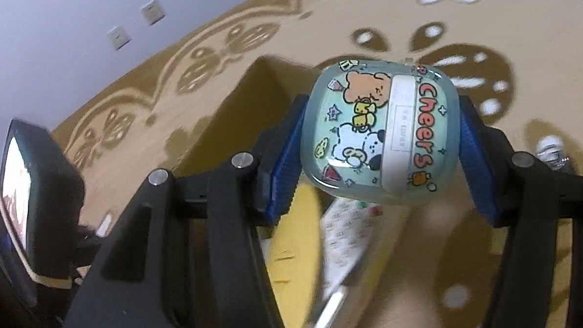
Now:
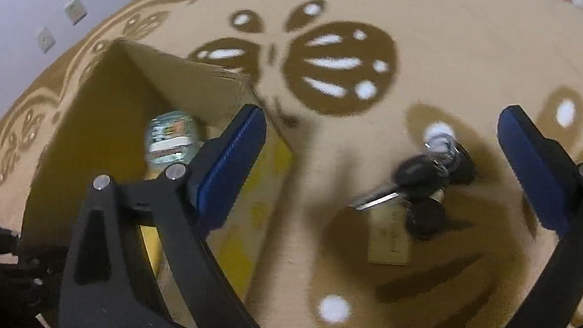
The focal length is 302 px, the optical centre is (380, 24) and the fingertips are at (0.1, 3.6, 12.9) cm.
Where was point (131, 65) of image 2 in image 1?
[275, 82]
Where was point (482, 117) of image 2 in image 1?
out of view
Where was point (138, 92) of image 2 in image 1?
[276, 105]
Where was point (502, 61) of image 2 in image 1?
out of view
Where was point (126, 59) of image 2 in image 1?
[270, 76]
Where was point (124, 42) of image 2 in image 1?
[267, 60]
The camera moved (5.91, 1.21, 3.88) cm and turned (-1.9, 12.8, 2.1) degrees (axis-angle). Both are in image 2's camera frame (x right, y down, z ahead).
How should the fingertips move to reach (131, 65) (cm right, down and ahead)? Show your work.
Same point in image 1: (275, 82)
Lens distortion: too large to triangulate
Estimated depth ~ 18.1 cm
Right of the camera ~ -20.2 cm
Down from the camera ~ 3.4 cm
Offset = (right, down, depth) - fingertips = (-20.2, 3.4, 18.1) - (0.1, 3.6, 12.9) = (-20.3, -0.2, 5.2) cm
Between the fingers? no
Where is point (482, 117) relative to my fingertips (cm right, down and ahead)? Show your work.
Same point in image 1: out of view, so can't triangulate
Estimated depth ~ 23.2 cm
Right of the camera ~ 8.5 cm
Down from the camera ~ 7.7 cm
Offset = (right, down, depth) - fingertips = (8.5, 7.7, 23.2) - (0.1, 3.6, 12.9) = (8.4, 4.1, 10.3) cm
Between the fingers? no
